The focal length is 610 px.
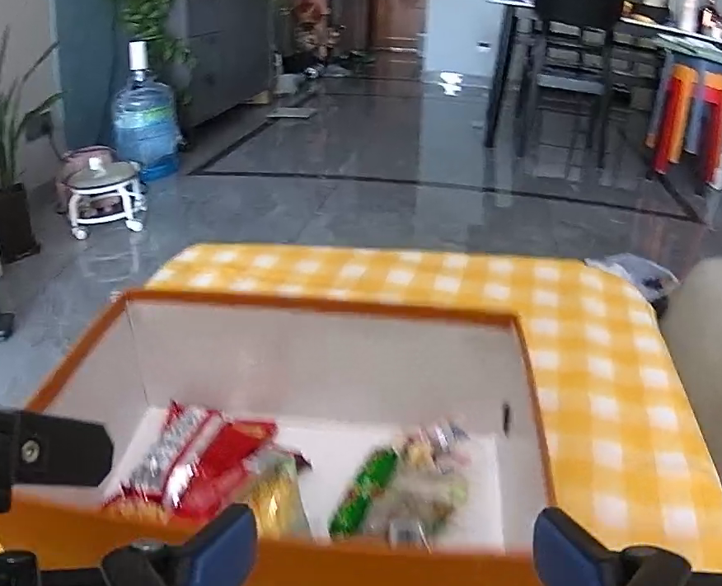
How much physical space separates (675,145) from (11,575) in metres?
2.843

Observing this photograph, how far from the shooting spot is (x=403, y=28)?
5492 mm

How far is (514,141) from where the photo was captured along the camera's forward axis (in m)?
3.078

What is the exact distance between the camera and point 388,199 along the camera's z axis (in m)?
2.216

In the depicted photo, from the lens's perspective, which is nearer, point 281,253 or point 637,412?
point 637,412

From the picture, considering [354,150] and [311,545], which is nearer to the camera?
[311,545]

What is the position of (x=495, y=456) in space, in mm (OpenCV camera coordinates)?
(101, 121, 444)

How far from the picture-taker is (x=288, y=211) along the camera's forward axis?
6.860 feet

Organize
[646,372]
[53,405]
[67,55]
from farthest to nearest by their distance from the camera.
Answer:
[67,55] > [646,372] > [53,405]

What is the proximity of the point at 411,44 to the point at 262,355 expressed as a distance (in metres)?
5.493

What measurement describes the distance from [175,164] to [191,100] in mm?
417

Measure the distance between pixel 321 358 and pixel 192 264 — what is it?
35.6 centimetres

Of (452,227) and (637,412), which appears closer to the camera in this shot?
(637,412)

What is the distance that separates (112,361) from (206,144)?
8.758 ft

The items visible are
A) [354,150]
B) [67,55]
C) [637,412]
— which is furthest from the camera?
[354,150]

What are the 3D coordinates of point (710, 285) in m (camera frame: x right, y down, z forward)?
(0.517, -0.024, 0.816)

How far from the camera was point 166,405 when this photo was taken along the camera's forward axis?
48.6 centimetres

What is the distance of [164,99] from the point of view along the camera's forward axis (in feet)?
7.713

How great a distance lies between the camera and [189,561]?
9.5 cm

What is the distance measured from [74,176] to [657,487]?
6.542ft

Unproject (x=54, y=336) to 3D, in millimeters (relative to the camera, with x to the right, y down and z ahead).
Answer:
(-744, 86, 1369)

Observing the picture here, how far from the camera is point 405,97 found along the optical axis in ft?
13.117

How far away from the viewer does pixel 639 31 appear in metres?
2.570
